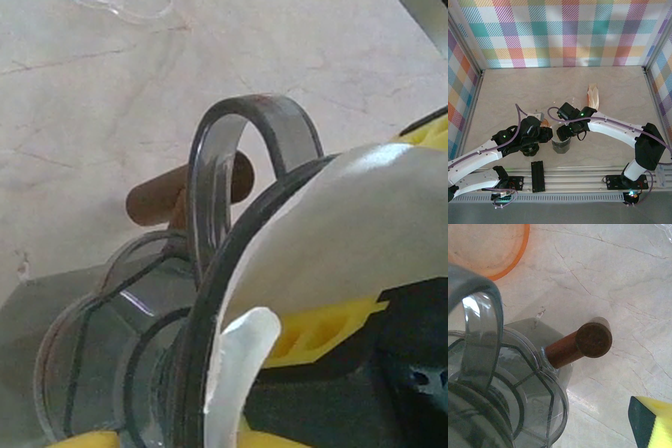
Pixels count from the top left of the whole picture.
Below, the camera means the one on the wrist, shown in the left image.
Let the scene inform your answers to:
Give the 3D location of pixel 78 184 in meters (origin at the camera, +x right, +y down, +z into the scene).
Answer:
(-0.067, -0.018, 0.269)

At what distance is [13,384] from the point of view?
235 mm

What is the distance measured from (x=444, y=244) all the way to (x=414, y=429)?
44 millimetres

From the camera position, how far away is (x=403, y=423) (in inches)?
4.29

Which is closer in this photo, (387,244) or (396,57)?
(387,244)

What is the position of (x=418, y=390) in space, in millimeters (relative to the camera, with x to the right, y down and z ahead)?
(34, 29, 105)

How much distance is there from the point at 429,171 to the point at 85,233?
0.179 meters

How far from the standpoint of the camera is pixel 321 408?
4.46 inches

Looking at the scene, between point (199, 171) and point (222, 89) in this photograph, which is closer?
point (199, 171)

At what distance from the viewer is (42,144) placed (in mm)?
262

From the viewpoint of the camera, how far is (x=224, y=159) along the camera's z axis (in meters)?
0.141

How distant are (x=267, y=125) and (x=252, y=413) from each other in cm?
6.1

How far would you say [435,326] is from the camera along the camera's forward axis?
104mm

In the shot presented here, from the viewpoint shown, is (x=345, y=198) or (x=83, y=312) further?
(x=83, y=312)

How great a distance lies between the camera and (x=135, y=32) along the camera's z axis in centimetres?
30.2

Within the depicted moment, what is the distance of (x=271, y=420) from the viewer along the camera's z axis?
0.405 ft

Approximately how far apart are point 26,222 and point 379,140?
0.252m

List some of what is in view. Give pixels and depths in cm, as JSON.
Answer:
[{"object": "smoky dripper", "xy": [93, 357], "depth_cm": 16.0}]
